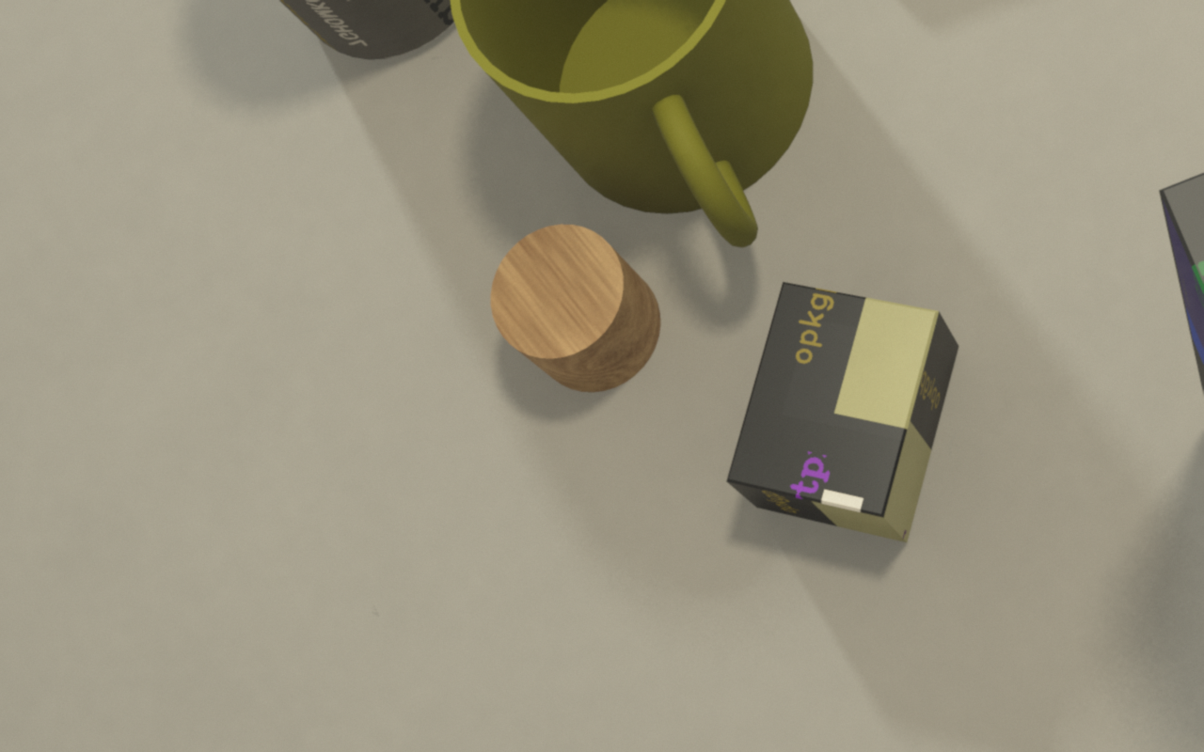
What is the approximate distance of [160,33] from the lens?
2.511ft

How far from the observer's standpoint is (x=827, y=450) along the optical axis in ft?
1.966

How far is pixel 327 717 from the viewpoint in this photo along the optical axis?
0.667 meters

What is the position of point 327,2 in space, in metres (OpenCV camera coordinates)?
(-0.090, -0.123, 0.684)

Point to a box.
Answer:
[845,411]

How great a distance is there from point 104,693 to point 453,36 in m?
0.254

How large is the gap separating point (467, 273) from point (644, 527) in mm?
111

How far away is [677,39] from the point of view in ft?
2.264

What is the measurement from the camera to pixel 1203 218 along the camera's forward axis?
428 mm

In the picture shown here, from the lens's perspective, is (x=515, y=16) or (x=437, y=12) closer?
(x=515, y=16)

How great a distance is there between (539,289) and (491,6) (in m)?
0.089

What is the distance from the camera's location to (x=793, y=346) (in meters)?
0.612

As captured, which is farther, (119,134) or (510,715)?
(119,134)

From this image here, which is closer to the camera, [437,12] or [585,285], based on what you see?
[585,285]

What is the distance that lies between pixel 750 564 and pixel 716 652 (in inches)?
1.14

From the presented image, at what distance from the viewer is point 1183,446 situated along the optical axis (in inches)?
23.76

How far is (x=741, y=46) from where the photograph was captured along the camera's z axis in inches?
23.98

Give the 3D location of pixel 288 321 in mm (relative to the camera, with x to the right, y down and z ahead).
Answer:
(-108, -19, 713)
